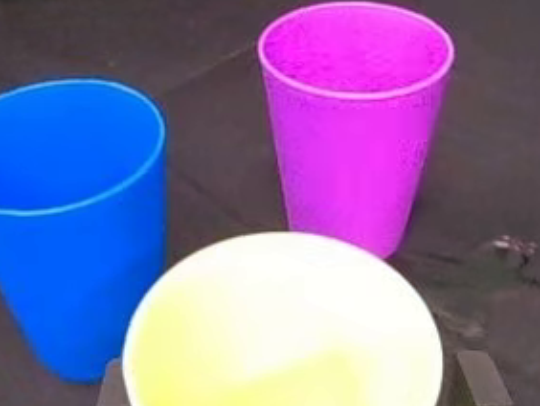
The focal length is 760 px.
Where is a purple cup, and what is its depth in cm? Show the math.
Location: (357, 131)
Edges: (267, 96), (429, 144)
Size in pixels = √((429 - 267)² + (144 - 96)²) = 169 px
True size ≈ 5.5 cm
Distance from the camera = focal length · true size / size in pixels = 760 · 5.5 / 169 = 24.7 cm
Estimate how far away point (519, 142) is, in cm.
33.9
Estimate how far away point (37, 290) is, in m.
0.208
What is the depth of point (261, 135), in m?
0.350
